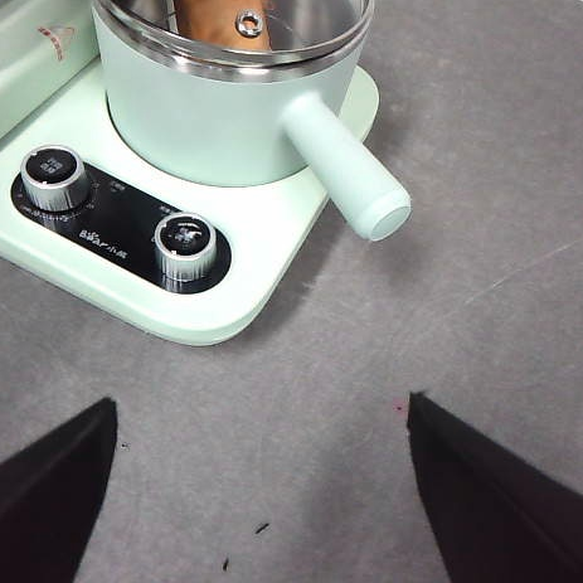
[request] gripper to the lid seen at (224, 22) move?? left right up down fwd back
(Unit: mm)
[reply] left: 21 mm, up: 90 mm, forward: 237 mm
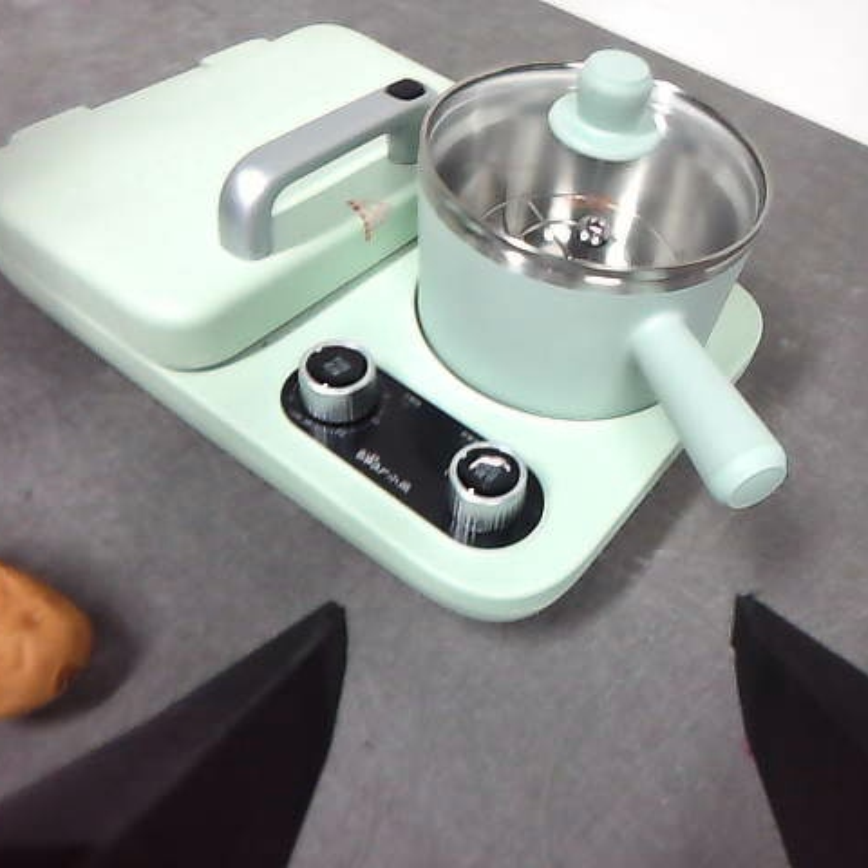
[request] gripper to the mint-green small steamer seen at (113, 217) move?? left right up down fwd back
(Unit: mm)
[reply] left: 199 mm, up: 26 mm, forward: 290 mm
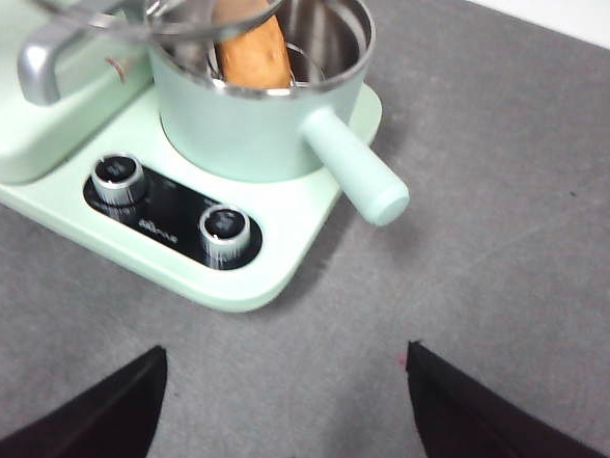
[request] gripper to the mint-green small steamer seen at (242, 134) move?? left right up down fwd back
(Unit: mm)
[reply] left: 30 mm, up: 30 mm, forward: 213 mm
